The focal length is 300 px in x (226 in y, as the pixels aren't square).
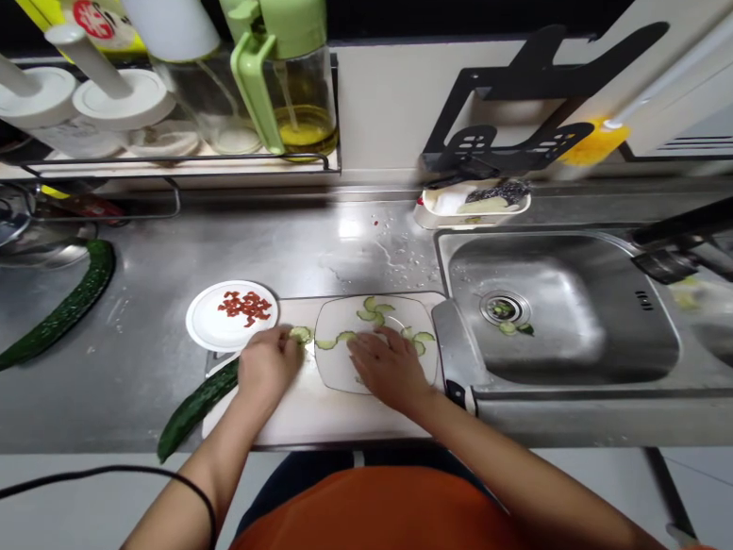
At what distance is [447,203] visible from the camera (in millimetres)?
533

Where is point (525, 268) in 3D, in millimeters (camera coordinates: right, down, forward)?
(377, -26, 771)

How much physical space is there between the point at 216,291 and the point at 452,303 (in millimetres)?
397

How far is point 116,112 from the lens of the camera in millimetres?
203

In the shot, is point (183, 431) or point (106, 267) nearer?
point (183, 431)

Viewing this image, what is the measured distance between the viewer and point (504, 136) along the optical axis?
1.395 ft

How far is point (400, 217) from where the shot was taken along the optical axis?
57.9 centimetres

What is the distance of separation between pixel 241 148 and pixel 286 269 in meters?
0.297

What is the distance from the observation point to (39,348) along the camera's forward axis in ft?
1.498

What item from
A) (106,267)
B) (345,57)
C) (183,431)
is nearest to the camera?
(345,57)

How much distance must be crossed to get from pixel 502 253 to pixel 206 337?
67.7cm

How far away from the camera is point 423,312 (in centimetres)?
50.9

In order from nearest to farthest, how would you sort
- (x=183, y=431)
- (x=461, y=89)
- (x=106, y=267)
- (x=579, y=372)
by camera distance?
1. (x=461, y=89)
2. (x=183, y=431)
3. (x=106, y=267)
4. (x=579, y=372)

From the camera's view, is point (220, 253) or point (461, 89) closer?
point (461, 89)

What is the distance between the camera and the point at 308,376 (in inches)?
18.65

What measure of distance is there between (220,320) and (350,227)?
0.313 meters

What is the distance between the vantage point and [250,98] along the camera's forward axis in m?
0.174

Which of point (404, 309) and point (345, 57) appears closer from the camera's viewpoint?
point (345, 57)

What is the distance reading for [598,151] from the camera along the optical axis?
41.3cm

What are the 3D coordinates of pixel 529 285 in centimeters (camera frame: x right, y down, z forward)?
(37.9, 2.6, 76.5)

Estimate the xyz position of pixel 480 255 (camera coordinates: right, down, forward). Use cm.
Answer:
(27.2, -6.6, 75.8)

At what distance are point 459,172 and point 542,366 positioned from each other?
570 millimetres

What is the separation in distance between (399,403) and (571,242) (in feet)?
1.820
